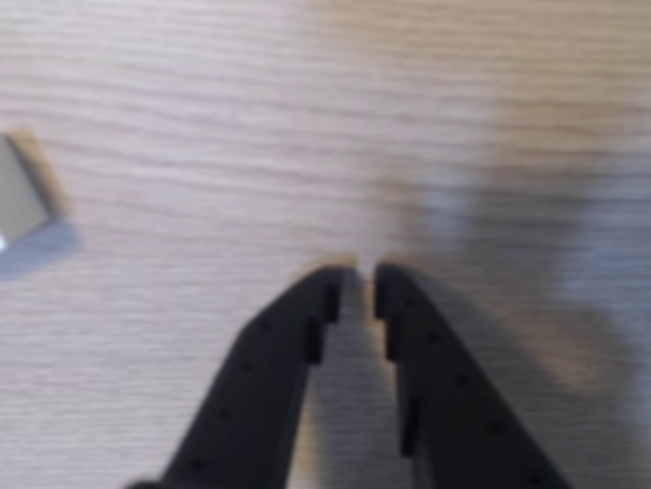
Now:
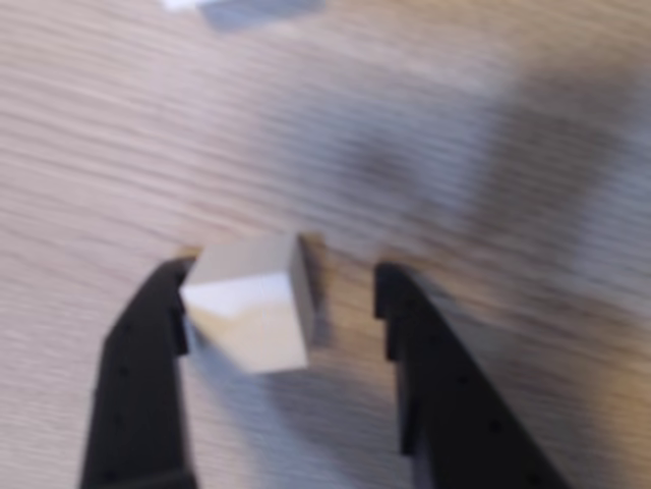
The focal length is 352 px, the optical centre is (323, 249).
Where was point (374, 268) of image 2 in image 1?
moved
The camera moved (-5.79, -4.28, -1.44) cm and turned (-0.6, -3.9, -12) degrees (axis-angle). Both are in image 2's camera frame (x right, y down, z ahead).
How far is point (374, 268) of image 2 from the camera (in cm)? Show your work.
Same point in image 1: it moved, so can't triangulate
Estimated depth ≈ 10.9 cm
